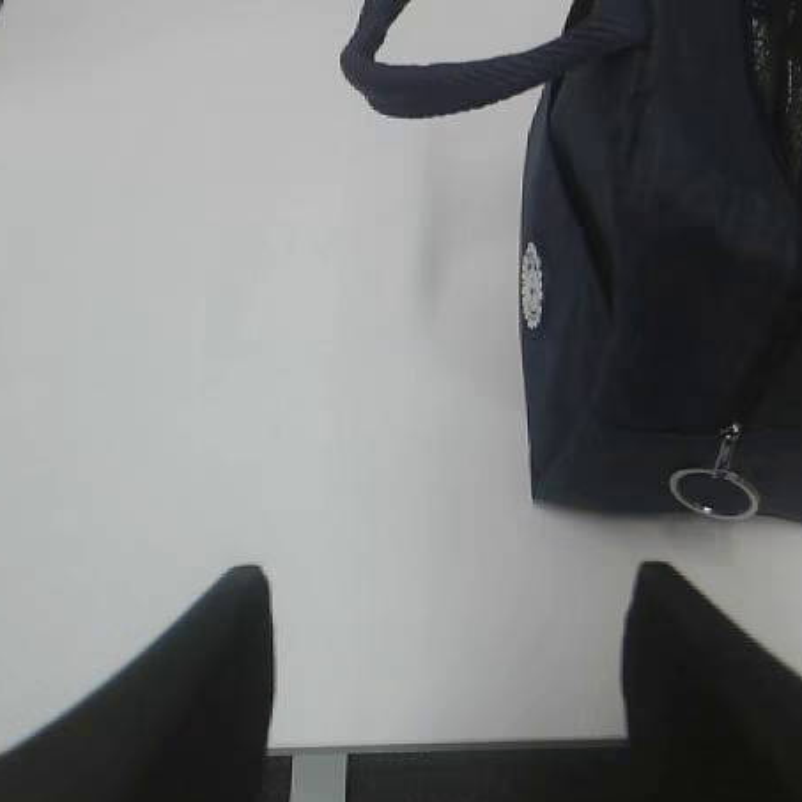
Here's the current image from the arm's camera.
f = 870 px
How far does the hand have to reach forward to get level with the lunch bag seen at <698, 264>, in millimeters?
Roughly 119 millimeters.

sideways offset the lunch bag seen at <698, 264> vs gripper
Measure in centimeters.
6.5 centimeters to the right.

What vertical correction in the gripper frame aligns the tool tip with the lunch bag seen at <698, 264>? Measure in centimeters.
2.4 centimeters up.

